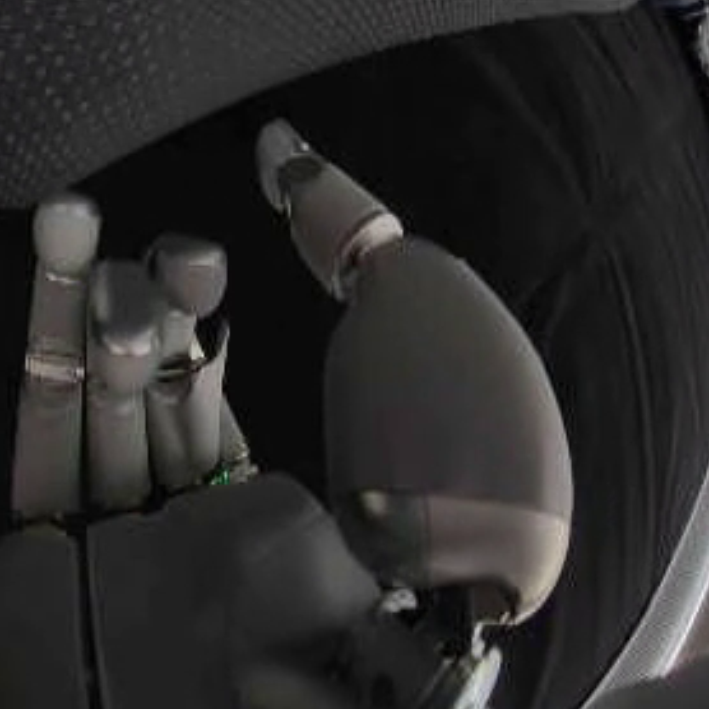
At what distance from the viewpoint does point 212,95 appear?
8.64 inches

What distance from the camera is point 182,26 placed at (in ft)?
0.474

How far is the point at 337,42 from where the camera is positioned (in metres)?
0.244

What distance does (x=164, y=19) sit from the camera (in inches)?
5.19

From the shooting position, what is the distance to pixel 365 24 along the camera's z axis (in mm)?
239

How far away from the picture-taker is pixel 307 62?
248 mm

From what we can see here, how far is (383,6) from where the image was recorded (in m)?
0.228
